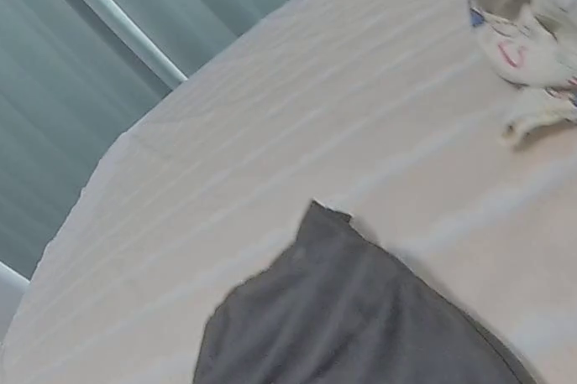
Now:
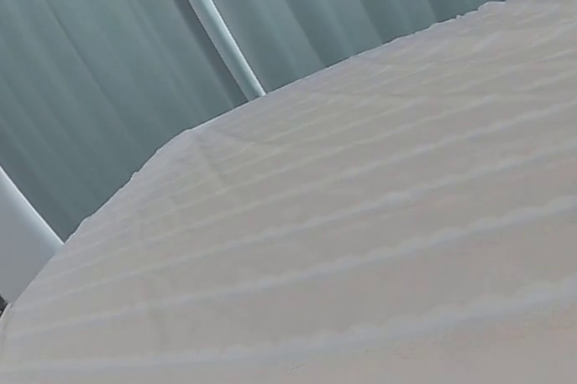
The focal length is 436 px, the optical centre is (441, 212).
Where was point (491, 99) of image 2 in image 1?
[386, 15]
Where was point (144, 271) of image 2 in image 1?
[112, 257]
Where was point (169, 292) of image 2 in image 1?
[138, 262]
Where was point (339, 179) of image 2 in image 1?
[265, 120]
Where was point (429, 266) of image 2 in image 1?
[345, 154]
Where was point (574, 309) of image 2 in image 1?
[461, 144]
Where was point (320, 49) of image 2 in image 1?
[230, 21]
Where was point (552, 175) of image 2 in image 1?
[438, 56]
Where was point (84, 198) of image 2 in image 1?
[44, 232]
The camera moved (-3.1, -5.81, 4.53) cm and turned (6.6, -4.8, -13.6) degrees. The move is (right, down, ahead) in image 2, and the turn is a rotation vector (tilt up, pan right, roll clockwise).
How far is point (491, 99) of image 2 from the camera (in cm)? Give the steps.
Same point in image 1: (386, 15)
Lens distortion: too large to triangulate
Depth ≈ 49.7 cm
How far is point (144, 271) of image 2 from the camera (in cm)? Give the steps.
Same point in image 1: (112, 257)
Lens distortion: too large to triangulate
Depth ≈ 50.6 cm
